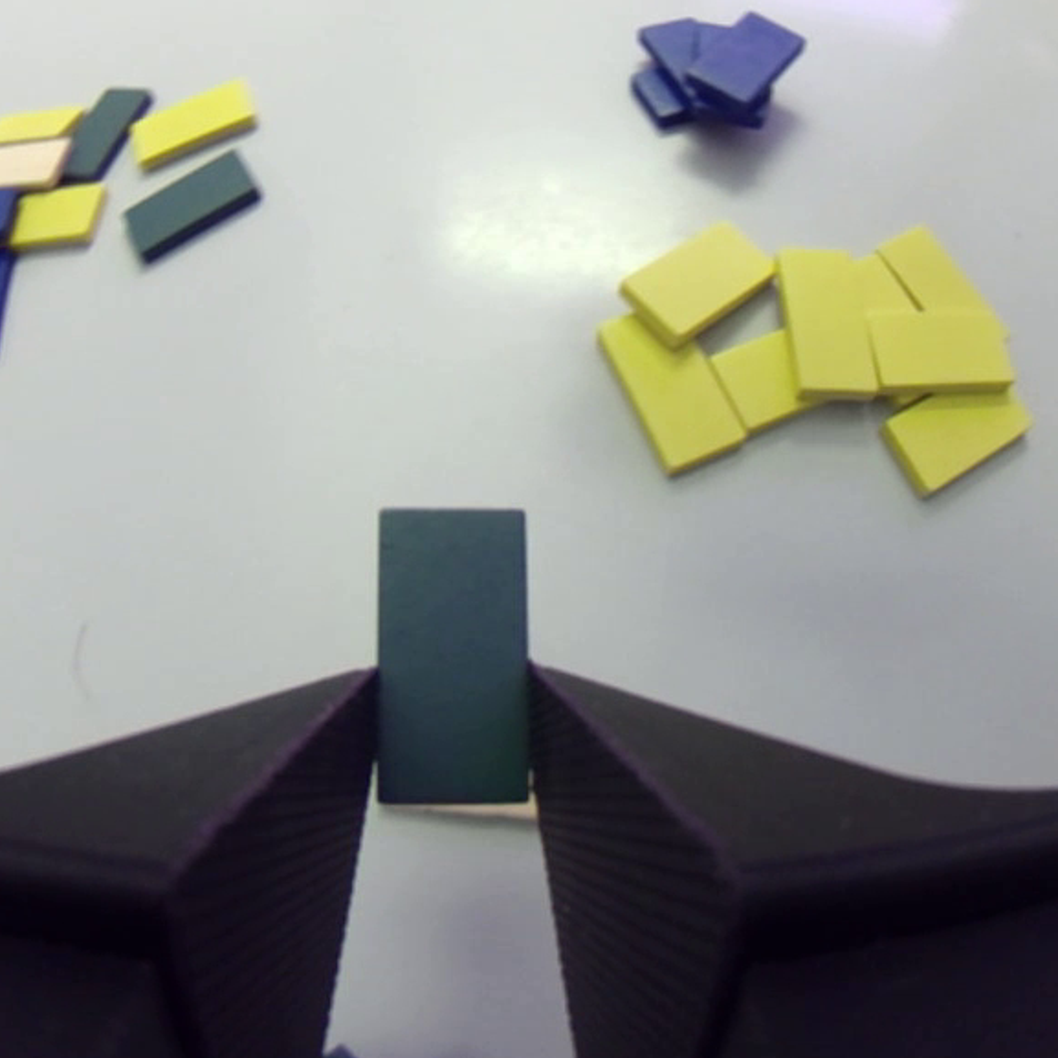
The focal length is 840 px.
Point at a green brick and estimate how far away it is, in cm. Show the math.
Location: (453, 639)
Endpoints: (455, 510), (455, 811)
Apparent size = 811 - 510 = 301 px
Physical size: about 5.3 cm
Depth = focal length * physical size / apparent size = 840 * 5.3 / 301 = 14.8 cm
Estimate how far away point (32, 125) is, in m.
0.26
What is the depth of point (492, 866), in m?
0.17
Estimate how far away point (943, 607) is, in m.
0.17
